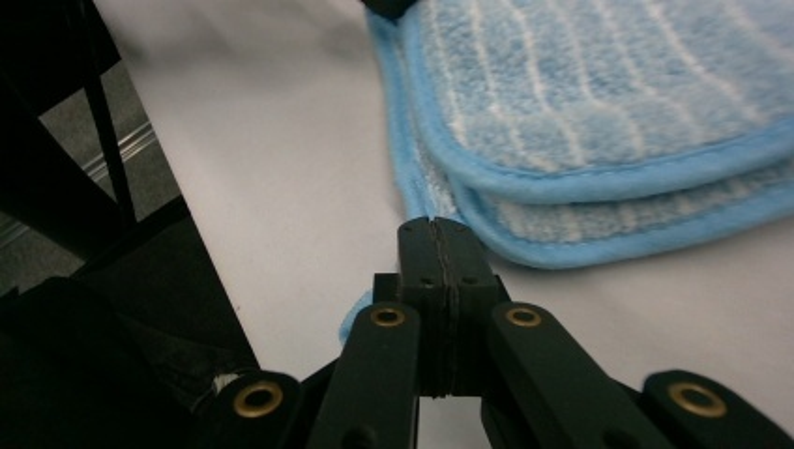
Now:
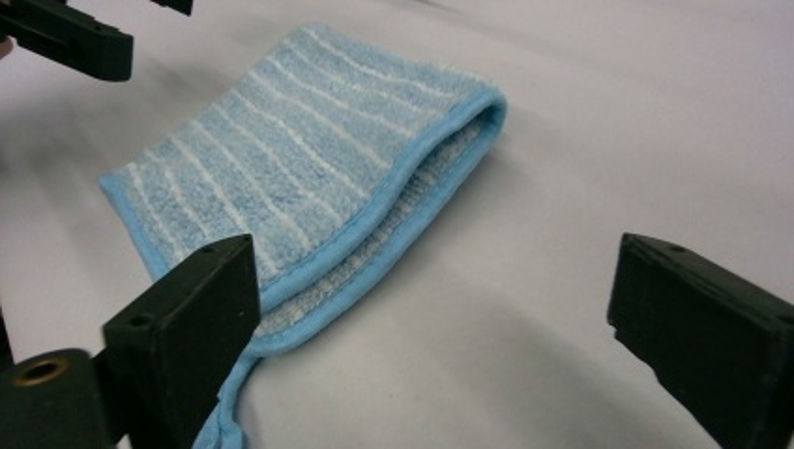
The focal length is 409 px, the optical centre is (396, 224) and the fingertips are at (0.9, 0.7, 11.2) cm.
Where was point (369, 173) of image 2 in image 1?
[783, 90]
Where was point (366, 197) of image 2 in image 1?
[759, 121]
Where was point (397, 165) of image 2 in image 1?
out of view
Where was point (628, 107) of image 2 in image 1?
out of view
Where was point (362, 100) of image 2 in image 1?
out of view
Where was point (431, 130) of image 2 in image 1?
out of view
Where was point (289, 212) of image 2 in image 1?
[611, 102]
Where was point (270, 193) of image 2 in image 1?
[591, 71]
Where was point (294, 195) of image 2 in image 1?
[624, 85]
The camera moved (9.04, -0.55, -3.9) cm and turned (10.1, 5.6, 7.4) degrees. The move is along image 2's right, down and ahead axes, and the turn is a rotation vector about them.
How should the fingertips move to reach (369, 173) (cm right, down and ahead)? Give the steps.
Same point in image 1: (783, 90)
Lens distortion: small
Corrected for the turn = (783, 90) rotated by (-10.1, -5.6, -7.4) degrees = (685, 133)
Disparity in x = 685 - 369 = 316 px
Pixels from centre = 685 - 396 = 289 px
Depth = (focal length * move right - pixels from centre * move ahead) / disparity = (409 * 9.04 - 289 * (-3.9)) / 316 = (3697.36 - (-1127.1)) / 316 = 4824.46 / 316 = 15.3 cm
Right of the camera = (x - centre x) * depth / focal length = (369 - 396) * 15.3 / 409 = -1.0 cm
Down from the camera = (y - centre y) * depth / focal length = (173 - 224) * 15.3 / 409 = -1.9 cm
From the fingertips = (right, down, depth) - fingertips = (-1.0, -1.9, 15.3) - (0.9, 0.7, 11.2) = (-1.9, -2.6, 4.1) cm
Is that point where the fingertips would close? no
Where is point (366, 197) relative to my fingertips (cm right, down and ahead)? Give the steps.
Same point in image 1: (759, 121)
Lens distortion: small
Corrected for the turn = (759, 121) rotated by (-10.1, -5.6, -7.4) degrees = (673, 161)
Disparity in x = 673 - 366 = 307 px
Pixels from centre = 673 - 396 = 277 px
Depth = (focal length * move right - pixels from centre * move ahead) / disparity = (409 * 9.04 - 277 * (-3.9)) / 307 = (3697.36 - (-1080.3)) / 307 = 4777.66 / 307 = 15.6 cm
Right of the camera = (x - centre x) * depth / focal length = (366 - 396) * 15.6 / 409 = -1.1 cm
Down from the camera = (y - centre y) * depth / focal length = (197 - 224) * 15.6 / 409 = -1.0 cm
From the fingertips = (right, down, depth) - fingertips = (-1.1, -1.0, 15.6) - (0.9, 0.7, 11.2) = (-2.0, -1.7, 4.4) cm
Is that point where the fingertips would close? no
